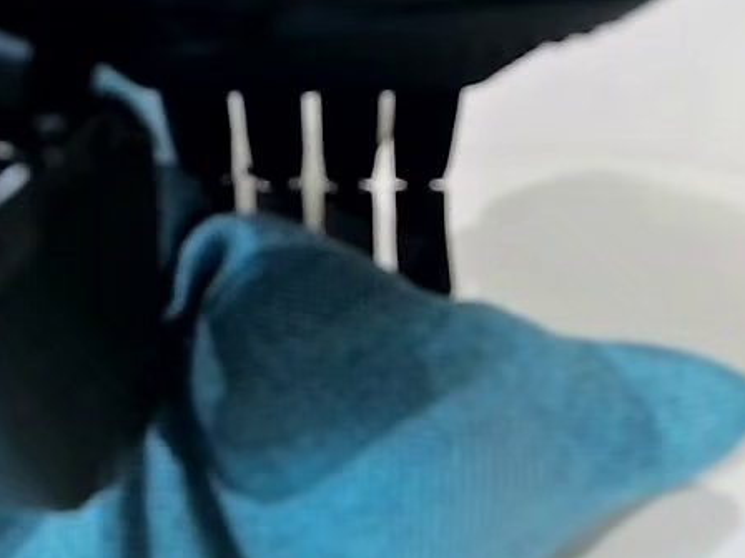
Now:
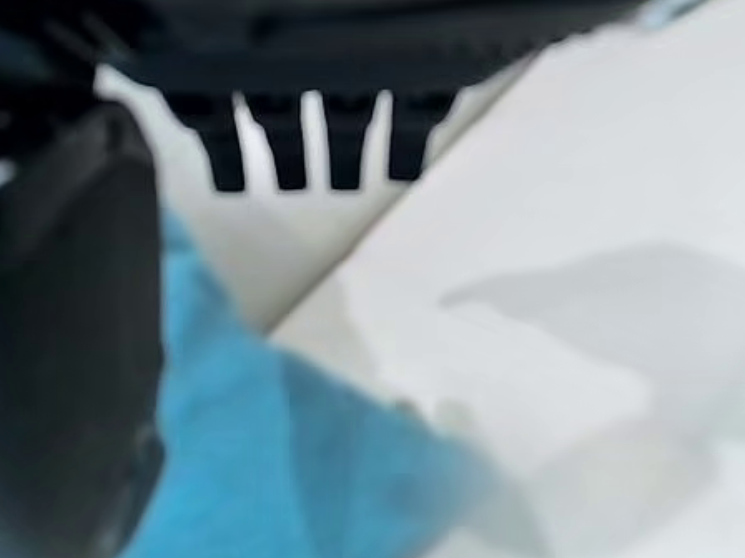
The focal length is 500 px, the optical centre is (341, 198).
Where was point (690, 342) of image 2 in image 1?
out of view
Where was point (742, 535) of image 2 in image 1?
out of view
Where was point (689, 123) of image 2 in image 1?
out of view
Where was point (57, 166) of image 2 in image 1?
on the gripper
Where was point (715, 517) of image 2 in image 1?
out of view
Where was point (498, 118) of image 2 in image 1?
out of view
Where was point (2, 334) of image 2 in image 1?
on the gripper
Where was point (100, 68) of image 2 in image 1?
on the gripper
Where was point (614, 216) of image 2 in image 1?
out of view
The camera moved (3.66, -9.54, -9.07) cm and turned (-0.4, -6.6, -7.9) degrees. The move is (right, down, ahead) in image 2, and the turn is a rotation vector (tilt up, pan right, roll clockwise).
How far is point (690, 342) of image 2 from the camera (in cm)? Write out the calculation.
Match in image 1: out of view, so can't triangulate
Depth ≈ 24.3 cm
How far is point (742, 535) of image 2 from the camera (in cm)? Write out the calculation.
Match in image 1: out of view, so can't triangulate
Depth ≈ 18.7 cm
